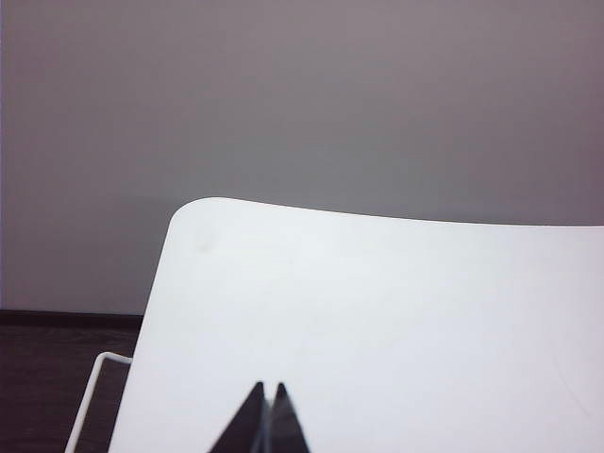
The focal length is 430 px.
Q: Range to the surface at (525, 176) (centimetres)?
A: 87.4
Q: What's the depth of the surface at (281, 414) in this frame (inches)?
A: 3.4
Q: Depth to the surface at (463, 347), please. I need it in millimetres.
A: 359
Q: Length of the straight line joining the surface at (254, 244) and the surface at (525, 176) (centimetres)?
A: 67.6
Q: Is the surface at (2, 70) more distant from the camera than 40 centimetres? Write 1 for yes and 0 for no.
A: 1
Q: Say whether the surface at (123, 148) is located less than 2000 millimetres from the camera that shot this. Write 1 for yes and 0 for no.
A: 1
